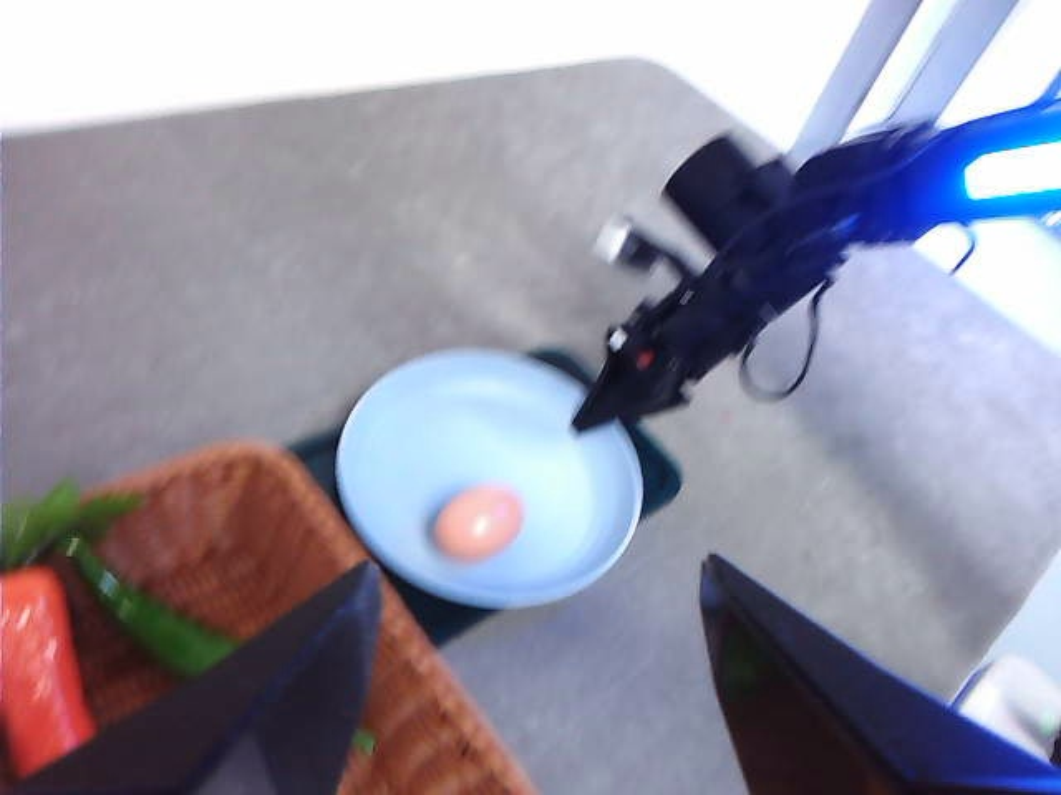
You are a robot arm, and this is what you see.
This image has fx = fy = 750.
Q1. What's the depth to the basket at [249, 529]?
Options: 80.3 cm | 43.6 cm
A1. 43.6 cm

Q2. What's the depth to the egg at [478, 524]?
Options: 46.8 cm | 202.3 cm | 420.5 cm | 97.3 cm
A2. 46.8 cm

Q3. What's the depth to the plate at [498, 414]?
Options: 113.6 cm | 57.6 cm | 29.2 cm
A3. 57.6 cm

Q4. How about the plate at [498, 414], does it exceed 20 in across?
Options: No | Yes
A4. No

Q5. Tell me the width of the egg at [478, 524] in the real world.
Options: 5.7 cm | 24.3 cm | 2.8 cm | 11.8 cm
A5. 5.7 cm

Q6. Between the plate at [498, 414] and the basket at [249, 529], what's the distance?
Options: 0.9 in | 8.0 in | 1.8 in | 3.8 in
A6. 8.0 in

